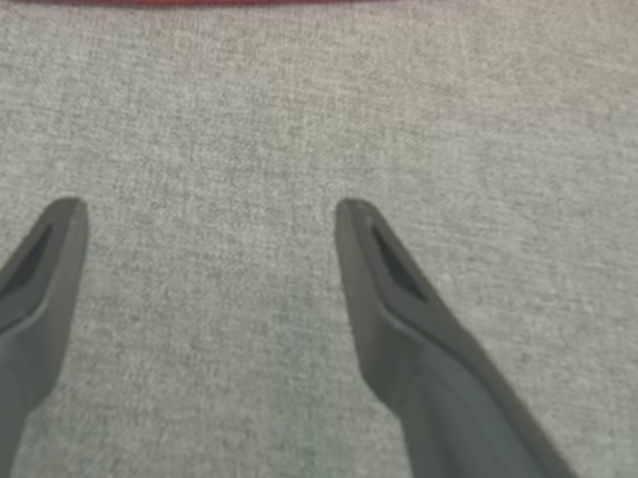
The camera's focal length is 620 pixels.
Prompt: Tell me the distance from the camera to pixel x=128, y=396.
Options: 10.5 cm | 6.1 cm
Response: 10.5 cm

Prompt: Tell me the distance from the camera to pixel x=147, y=448.
Options: 10.3 cm | 5.6 cm
Response: 10.3 cm

Prompt: Tell me the distance from the camera to pixel x=517, y=24.
Options: 78.2 cm | 36.6 cm | 17.1 cm | 8.0 cm
Response: 17.1 cm

Prompt: Tell me the distance from the camera to pixel x=95, y=57.
Options: 3.7 cm | 6.8 cm | 12.6 cm
Response: 12.6 cm

Prompt: Tell me the distance from the camera to pixel x=453, y=20.
Options: 16.5 cm | 71.6 cm | 34.3 cm
Response: 16.5 cm

Prompt: Tell me the distance from the camera to pixel x=534, y=447.
Options: 4.0 cm | 12.1 cm | 6.9 cm
Response: 6.9 cm

Prompt: Tell me the distance from the viewpoint to pixel x=381, y=433.
Options: 24.7 cm | 5.7 cm | 11.8 cm
Response: 11.8 cm

